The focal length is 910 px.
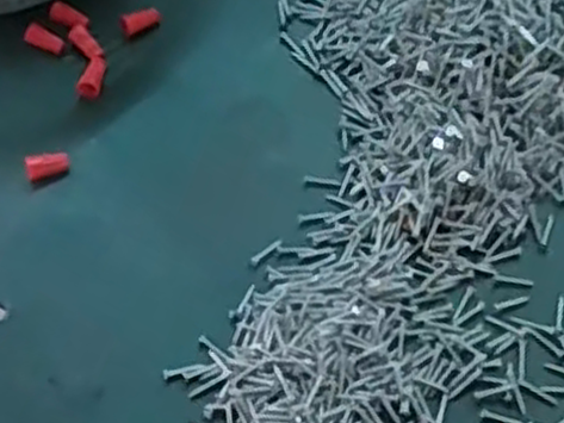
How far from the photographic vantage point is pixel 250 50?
525mm

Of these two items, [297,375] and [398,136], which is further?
[398,136]

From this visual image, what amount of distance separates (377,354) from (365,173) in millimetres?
100

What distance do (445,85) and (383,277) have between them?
0.11 m

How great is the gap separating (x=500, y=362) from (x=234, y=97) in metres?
0.20

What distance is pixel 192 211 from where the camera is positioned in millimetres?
477

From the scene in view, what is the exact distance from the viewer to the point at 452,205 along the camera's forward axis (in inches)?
18.68

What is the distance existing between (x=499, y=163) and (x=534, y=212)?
0.03 metres

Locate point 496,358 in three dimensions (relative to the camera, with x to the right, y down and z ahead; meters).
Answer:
(0.102, 0.070, 0.446)

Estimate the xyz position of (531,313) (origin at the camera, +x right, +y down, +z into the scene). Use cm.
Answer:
(12.1, 5.1, 46.1)

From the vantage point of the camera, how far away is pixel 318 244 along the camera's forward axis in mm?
466

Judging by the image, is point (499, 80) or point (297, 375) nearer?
point (297, 375)

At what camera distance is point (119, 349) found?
17.14 inches

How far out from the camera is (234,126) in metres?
0.50

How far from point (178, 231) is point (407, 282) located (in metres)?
0.12

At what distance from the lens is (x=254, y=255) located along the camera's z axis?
0.46 metres

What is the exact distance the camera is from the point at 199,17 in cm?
53.5

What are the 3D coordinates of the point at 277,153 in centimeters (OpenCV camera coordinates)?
(-0.3, -3.1, 49.4)

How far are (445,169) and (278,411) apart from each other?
0.15 metres

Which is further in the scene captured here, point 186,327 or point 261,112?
point 261,112

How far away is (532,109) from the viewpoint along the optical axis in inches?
19.57
